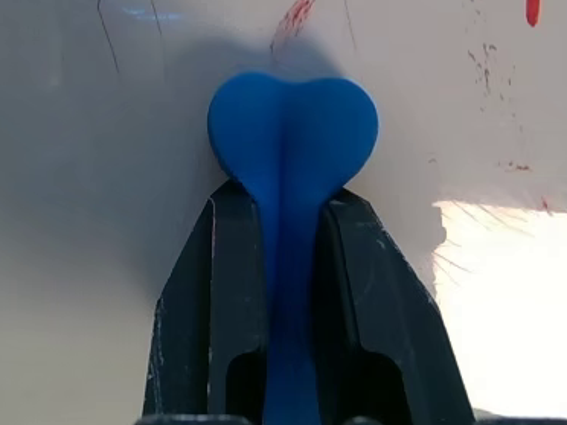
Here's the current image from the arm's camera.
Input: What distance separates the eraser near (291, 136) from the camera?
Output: 109mm
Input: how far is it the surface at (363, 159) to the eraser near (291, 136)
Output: 13mm
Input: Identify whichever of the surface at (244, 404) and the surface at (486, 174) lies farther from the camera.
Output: the surface at (486, 174)
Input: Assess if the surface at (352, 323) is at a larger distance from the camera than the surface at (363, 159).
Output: no
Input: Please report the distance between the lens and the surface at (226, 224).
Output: 99mm
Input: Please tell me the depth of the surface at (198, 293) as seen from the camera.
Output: 87mm
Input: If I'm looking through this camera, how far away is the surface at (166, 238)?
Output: 130mm
